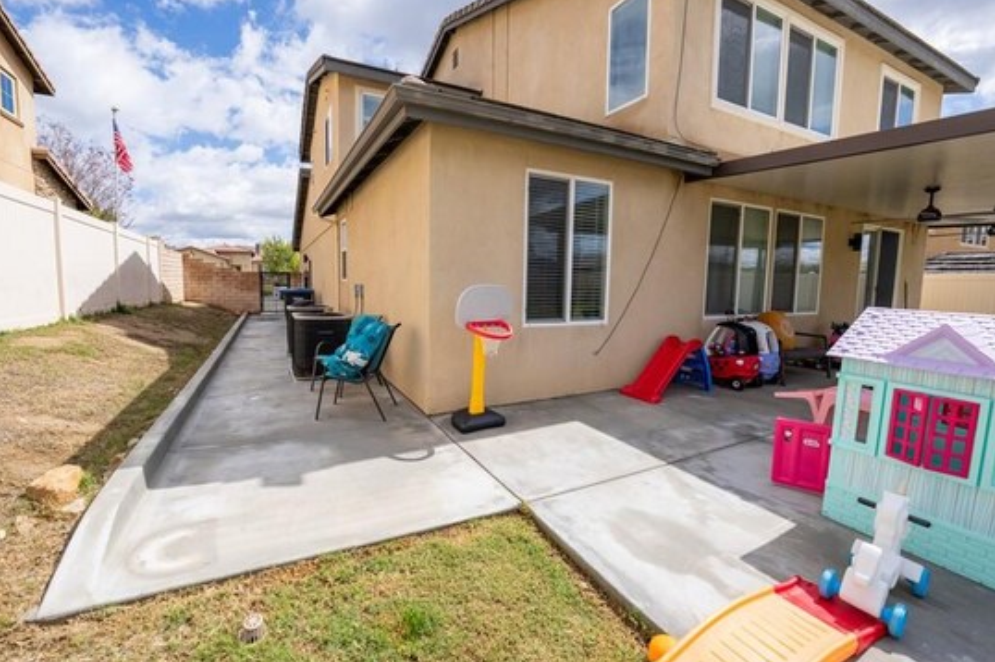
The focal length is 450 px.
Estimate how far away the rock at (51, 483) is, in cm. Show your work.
Opposite edges: (27, 497), (83, 470)
True size ≈ 40.7 cm
Size in the image = √((83 - 27)² + (497 - 470)²) = 62 px
Depth = focal length × true size / size in the image = 450 × 40.7 / 62 = 295.4 cm
